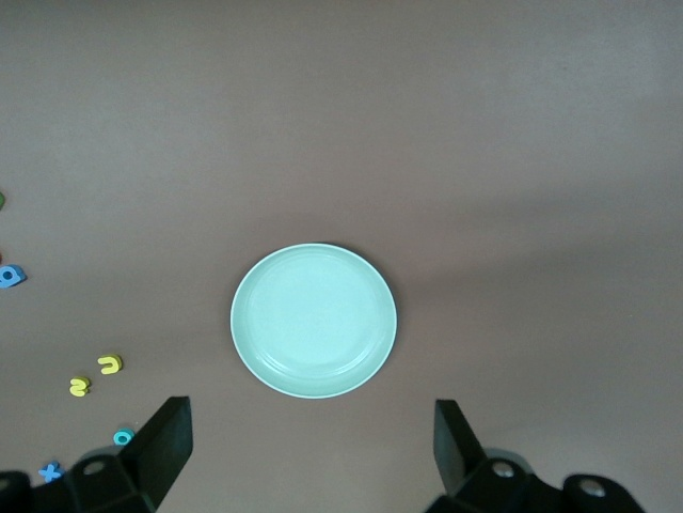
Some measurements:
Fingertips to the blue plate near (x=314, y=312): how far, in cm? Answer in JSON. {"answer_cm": 35.0}
